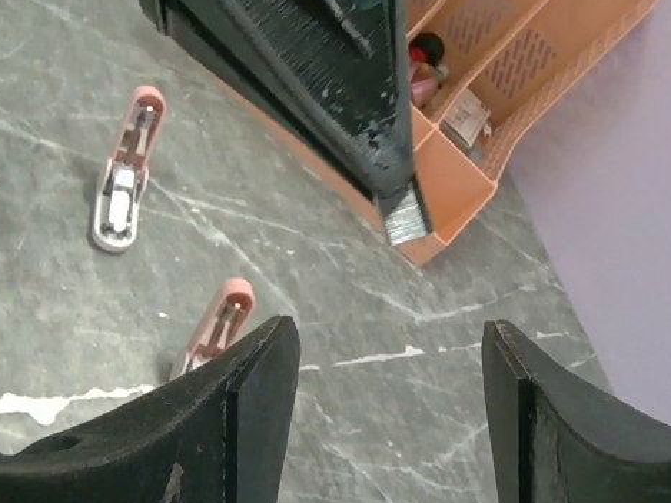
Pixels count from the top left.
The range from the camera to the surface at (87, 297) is 41.1 centimetres.
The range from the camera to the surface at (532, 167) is 78.6 centimetres.
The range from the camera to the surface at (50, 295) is 40.1 centimetres.
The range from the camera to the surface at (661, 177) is 65.1 centimetres.
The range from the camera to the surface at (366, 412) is 48.0 centimetres.
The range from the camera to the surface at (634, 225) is 67.3 centimetres.
